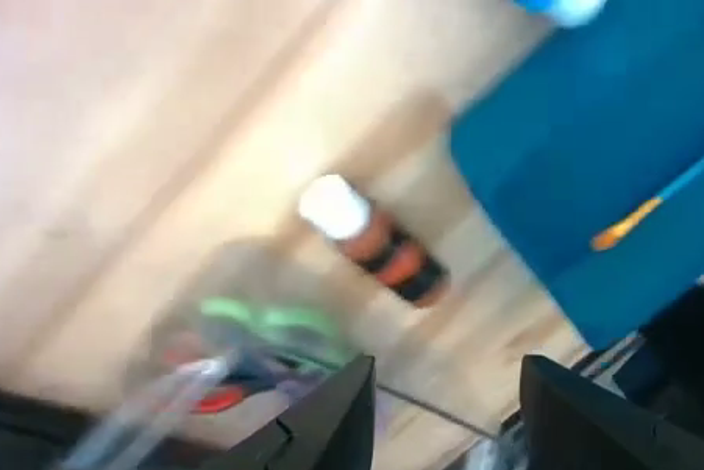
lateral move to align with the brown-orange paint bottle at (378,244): 25 mm to the left
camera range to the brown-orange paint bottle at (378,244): 268 mm
